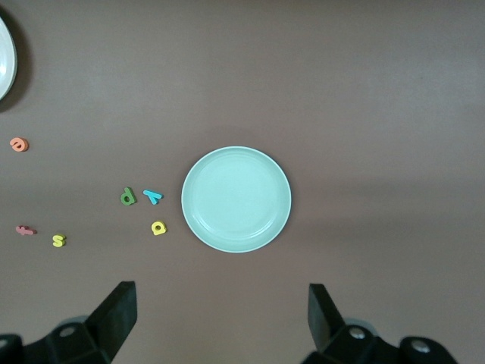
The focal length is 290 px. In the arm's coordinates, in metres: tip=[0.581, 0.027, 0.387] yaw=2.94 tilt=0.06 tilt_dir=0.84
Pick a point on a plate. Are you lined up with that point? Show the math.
Plate: pixel (236, 192)
Spot straight below the gripper: (242, 180)
Gap right in the picture ≈ -0.010 m
Gap up in the picture ≈ -0.024 m
Picture right, in the arm's axes = (cos(yaw), sin(yaw)) = (cos(2.94), sin(2.94)) = (-0.980, 0.200)
Picture up, in the arm's axes = (-sin(yaw), cos(yaw)) = (-0.200, -0.980)
Move = gap right · picture right + gap up · picture up = -0.010 · (-0.980, 0.200) + (-0.024) · (-0.200, -0.980) = (0.015, 0.022) m
New position = tip + move = (0.581, 0.027) + (0.015, 0.022) = (0.596, 0.049) m
Distance to move = √(0.015² + 0.022²) = 0.027 m
Lined up (within 0.02 m)? 0.027 ≥ 0.02, so no
